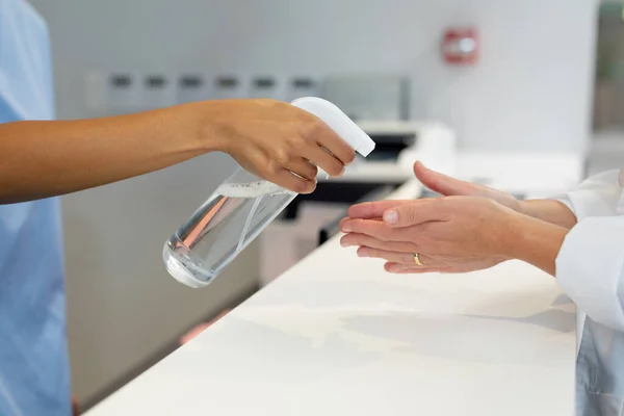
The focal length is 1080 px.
From the image, the width of the clear plastic bottle @ (243,209) is estimated at 2.3 inches.
Measured end to end, the clear plastic bottle @ (243,209) is approximately 9.1 inches.
The z-distance from the camera to the clear plastic bottle @ (243,209) is 42.1 inches.
